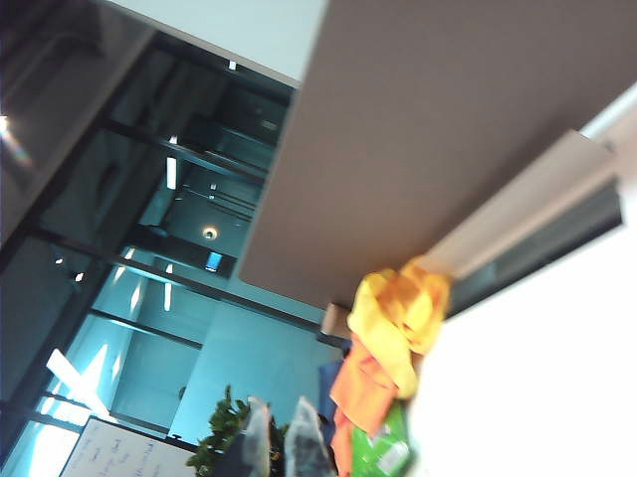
Taking depth into account, pixel x=76, y=183 and pixel x=156, y=443 are 7 feet apart.
Relative to the camera, pixel x=203, y=383 sits at a depth of 10 feet.
Between pixel x=156, y=443 and pixel x=76, y=183, the nearer to the camera turns out to be pixel x=156, y=443.
The camera's distance to pixel x=142, y=353 comes out to 14 feet.
Pixel x=11, y=418 and pixel x=572, y=332 are 14 feet apart.
